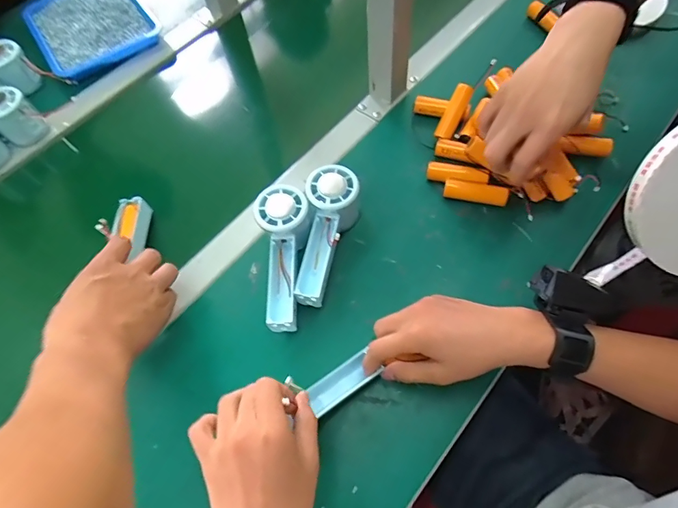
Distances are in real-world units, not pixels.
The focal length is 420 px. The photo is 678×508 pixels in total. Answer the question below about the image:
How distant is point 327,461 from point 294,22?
4.492 ft

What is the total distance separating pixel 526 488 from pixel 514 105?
0.388 metres

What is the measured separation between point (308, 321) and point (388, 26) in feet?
1.136

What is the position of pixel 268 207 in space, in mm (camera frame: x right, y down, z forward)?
(-75, -50, 449)

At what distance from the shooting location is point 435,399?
0.405 metres

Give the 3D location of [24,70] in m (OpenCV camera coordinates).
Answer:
(-0.456, -0.266, 0.613)

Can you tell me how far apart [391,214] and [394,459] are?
0.863 ft

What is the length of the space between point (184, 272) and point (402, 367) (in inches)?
10.76

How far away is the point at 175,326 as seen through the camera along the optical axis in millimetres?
476

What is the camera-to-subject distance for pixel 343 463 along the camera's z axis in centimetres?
39.3

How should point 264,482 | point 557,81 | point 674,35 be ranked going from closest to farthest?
point 264,482
point 557,81
point 674,35

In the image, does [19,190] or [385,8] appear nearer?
[385,8]

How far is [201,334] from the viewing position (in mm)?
471

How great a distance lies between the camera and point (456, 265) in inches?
18.30

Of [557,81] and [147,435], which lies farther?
[147,435]

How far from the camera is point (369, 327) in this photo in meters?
0.443

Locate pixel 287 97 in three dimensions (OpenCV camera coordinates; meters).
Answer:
(-0.185, -0.566, 1.512)

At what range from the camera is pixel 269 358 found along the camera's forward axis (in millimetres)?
443

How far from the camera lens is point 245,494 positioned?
0.284m

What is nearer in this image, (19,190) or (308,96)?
(19,190)

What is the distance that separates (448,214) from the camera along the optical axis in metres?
0.491

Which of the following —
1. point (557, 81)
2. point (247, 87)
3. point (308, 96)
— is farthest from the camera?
point (308, 96)

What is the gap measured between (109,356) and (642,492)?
0.510 metres
